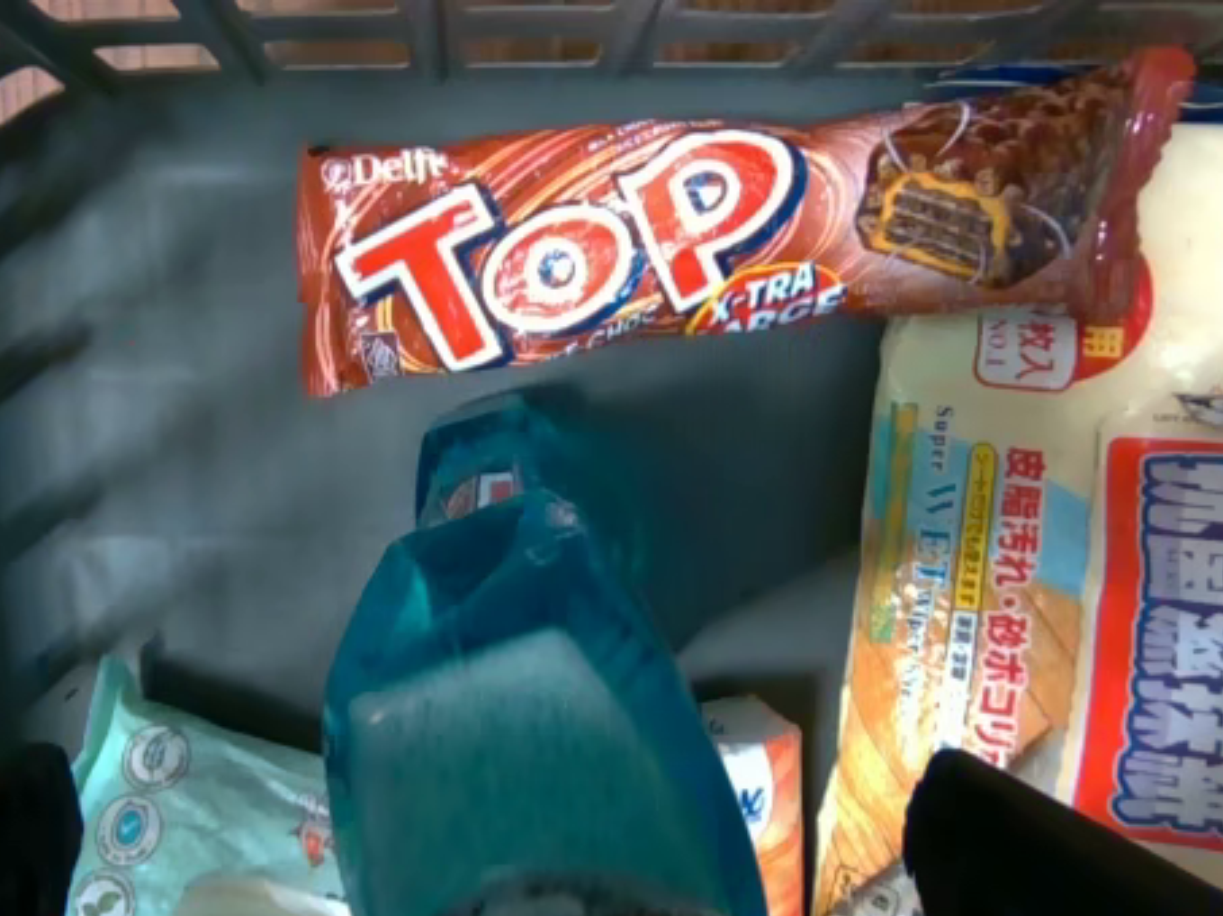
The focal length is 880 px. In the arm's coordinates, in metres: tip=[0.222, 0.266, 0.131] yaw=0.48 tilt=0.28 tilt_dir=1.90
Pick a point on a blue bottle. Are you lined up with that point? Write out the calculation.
Blue bottle: at (522, 676)
Going straight down, the gripper lands at: (461, 545)
Error right in the picture ≈ 0.003 m
Error up in the picture ≈ 0.022 m (measured parallel to the ground, though from here the point appears below the landing spot)
Picture right, in the arm's axes = (cos(yaw), sin(yaw)) = (cos(0.48), sin(0.48)) = (0.887, 0.462)
Picture up, in the arm's axes = (-sin(yaw), cos(yaw)) = (-0.462, 0.887)
Move = error right × picture right + error up × picture up = 0.003 × (0.887, 0.462) + 0.022 × (-0.462, 0.887) = (-0.008, 0.021) m
Target = tip + move = (0.222, 0.266) + (-0.008, 0.021) = (0.214, 0.287) m
Length of the move = √((-0.008)² + 0.021²) = 0.022 m
Lined up (within 0.02 m)? 0.022 ≥ 0.02, so no
